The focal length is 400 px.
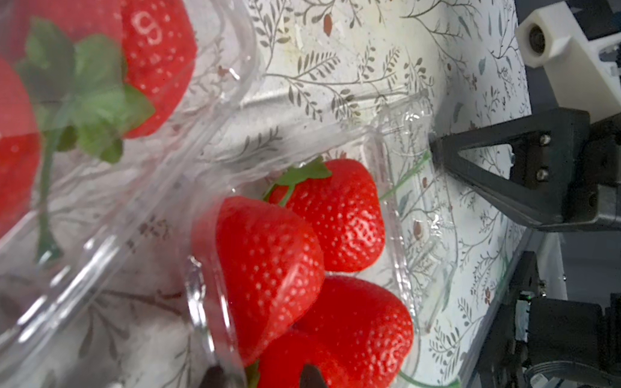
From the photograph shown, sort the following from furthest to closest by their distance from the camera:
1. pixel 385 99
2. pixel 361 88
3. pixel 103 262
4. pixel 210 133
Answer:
pixel 385 99, pixel 361 88, pixel 210 133, pixel 103 262

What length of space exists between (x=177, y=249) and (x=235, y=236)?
2.7 cm

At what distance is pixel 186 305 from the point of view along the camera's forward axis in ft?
0.410

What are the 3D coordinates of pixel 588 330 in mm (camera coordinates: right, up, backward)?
(219, -100, -367)

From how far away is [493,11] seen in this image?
0.444m

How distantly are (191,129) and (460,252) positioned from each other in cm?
25.4

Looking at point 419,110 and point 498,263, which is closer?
point 419,110

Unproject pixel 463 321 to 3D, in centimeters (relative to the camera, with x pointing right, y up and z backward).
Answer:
(10.9, -8.5, -32.2)

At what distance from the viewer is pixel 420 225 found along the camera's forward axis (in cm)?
26.9

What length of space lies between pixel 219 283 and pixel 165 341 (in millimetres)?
30

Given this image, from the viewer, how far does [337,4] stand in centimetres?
20.1

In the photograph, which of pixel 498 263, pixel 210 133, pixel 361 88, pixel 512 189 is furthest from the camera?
pixel 498 263

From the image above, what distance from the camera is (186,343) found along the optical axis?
0.125 m

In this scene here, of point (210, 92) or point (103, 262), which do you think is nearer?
point (103, 262)

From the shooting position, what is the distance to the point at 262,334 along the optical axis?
0.106m

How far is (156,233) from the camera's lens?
116 mm

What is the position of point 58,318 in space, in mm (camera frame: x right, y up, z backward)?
(-62, -28, -94)

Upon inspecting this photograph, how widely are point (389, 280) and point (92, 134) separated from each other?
0.606 feet

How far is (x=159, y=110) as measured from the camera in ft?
0.278

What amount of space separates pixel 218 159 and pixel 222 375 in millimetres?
66

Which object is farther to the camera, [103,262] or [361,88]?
[361,88]

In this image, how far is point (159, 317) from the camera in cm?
11.7
